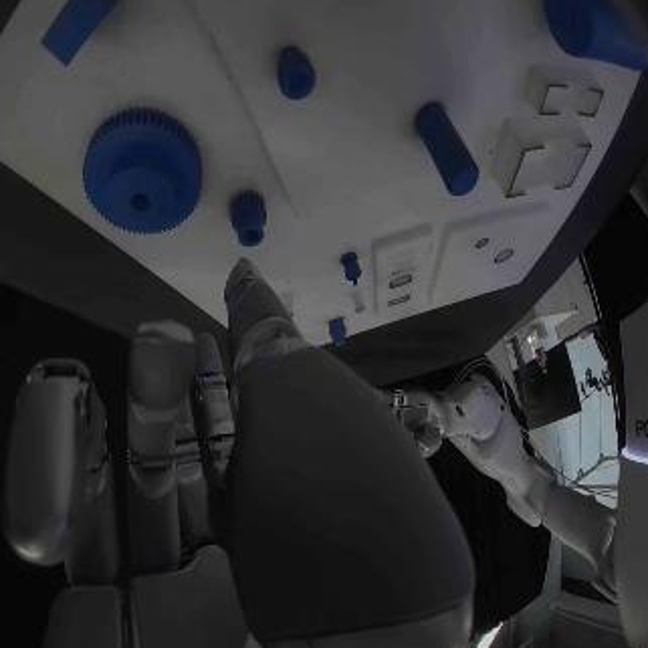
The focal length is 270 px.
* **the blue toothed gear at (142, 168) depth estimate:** 3.8 in
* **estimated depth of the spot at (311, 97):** 4.2 in
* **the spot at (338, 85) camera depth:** 4.1 in
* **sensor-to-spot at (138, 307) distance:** 8.1 in
